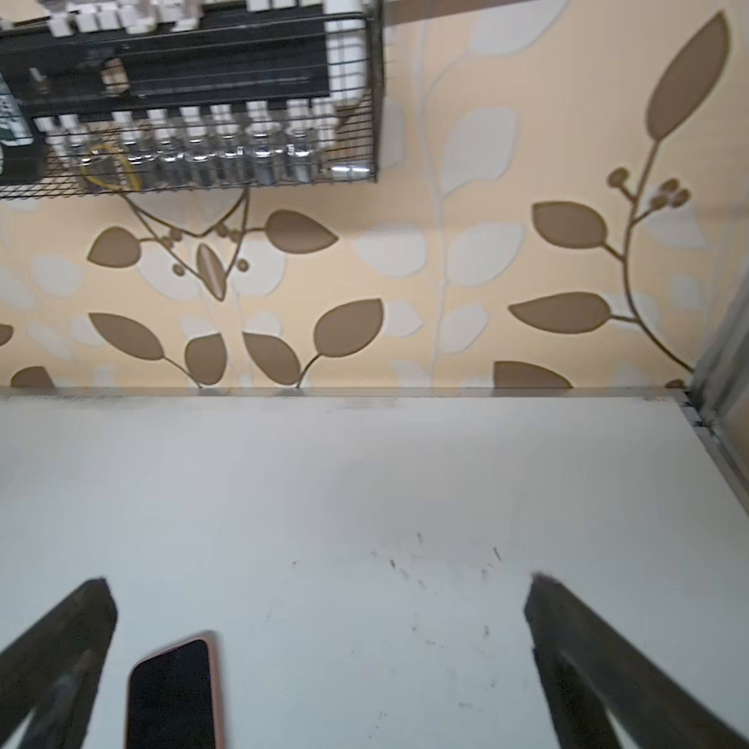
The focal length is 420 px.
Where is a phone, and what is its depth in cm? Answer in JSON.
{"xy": [173, 719], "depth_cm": 34.1}
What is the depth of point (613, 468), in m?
0.439
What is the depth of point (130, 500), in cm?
51.4
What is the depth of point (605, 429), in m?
0.475
